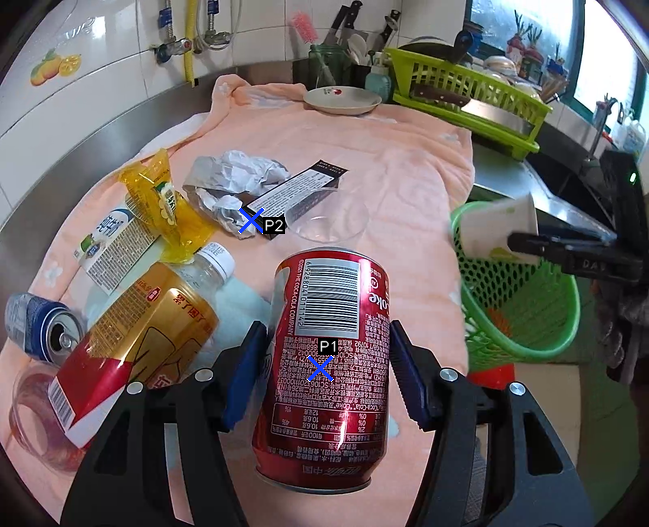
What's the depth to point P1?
Roughly 3.4 inches.
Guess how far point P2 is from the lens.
9.2 inches from the camera.
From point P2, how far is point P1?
7.2 inches
